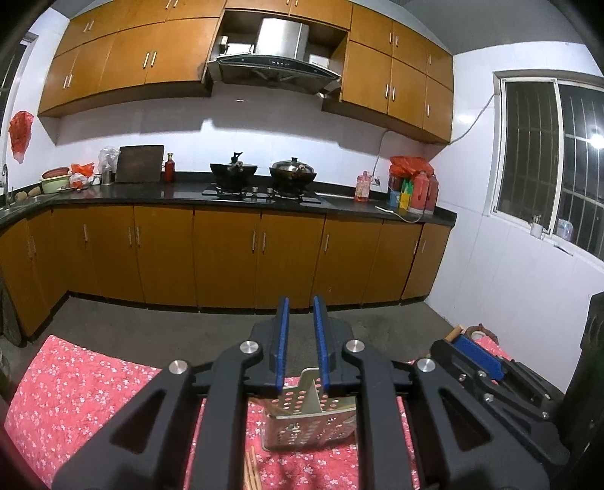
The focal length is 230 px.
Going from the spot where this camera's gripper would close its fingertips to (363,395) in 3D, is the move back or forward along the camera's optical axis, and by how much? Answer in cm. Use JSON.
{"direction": "back", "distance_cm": 7.4}

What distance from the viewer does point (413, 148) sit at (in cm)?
197.2

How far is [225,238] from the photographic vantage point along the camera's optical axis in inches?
50.22

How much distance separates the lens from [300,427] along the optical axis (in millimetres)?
206

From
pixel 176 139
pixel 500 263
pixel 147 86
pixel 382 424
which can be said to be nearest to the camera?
pixel 382 424

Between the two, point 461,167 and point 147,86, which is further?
point 461,167

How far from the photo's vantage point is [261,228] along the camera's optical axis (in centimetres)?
130.7

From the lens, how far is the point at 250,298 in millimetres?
1462

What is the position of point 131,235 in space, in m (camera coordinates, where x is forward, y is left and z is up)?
(1.108, 1.002, 0.063)

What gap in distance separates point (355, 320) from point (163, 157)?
191.3 centimetres

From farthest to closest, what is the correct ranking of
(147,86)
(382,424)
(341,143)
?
(341,143), (147,86), (382,424)

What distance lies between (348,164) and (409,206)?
636mm

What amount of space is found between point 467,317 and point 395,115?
168.7cm

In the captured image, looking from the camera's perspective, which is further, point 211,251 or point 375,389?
point 211,251

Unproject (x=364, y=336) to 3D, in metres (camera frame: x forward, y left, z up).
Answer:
(1.450, -0.429, -0.610)

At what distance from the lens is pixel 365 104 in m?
1.373

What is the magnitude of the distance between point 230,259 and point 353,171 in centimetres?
127.8

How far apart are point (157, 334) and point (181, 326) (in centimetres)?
16.9

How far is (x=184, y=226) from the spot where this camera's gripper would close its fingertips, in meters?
1.252

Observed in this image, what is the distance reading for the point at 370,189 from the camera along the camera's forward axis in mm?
1910

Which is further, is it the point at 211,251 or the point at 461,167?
the point at 461,167

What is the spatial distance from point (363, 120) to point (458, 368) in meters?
2.058

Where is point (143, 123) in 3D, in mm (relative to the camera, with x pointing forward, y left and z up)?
(1336, 1257, 978)

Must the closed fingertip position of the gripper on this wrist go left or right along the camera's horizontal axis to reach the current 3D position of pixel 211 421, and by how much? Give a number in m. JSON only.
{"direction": "left", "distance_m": 0.023}

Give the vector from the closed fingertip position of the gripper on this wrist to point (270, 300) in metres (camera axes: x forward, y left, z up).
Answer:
(1.375, 0.201, -0.330)

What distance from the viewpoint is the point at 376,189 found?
2.024 metres

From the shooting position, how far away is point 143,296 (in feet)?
4.143
